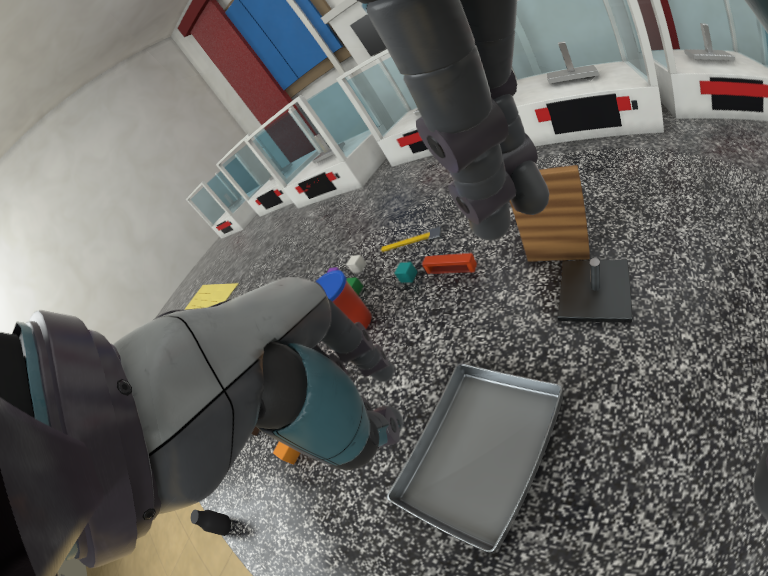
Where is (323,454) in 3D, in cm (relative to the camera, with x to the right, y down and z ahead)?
(-2.4, 6.5, 10.6)

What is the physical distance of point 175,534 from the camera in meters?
1.435

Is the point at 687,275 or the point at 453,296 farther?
the point at 453,296

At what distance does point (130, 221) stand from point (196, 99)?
155.6 centimetres

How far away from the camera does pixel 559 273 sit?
472mm

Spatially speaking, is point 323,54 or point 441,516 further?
point 323,54

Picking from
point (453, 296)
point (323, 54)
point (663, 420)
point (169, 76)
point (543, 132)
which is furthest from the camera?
point (169, 76)

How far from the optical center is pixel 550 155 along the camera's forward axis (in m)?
0.717

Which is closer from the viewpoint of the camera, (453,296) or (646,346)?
(646,346)

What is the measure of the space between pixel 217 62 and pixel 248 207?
1809mm

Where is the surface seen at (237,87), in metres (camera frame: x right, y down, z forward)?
(-1.478, -2.023, 2.385)

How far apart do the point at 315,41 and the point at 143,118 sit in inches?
76.69

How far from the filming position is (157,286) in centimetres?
240.5

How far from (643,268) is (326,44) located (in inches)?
98.30

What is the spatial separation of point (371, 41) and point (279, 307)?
6.984 feet

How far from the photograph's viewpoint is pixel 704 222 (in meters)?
0.333

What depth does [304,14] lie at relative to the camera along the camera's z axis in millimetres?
1623

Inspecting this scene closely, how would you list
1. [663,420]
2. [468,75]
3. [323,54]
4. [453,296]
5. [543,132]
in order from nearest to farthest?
[468,75] < [663,420] < [453,296] < [543,132] < [323,54]

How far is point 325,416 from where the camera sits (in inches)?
3.80

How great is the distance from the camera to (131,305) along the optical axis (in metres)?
2.192

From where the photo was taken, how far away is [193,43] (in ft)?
7.000

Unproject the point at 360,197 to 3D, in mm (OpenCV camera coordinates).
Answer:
(-93, -359, 1178)

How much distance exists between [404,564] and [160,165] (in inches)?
136.19
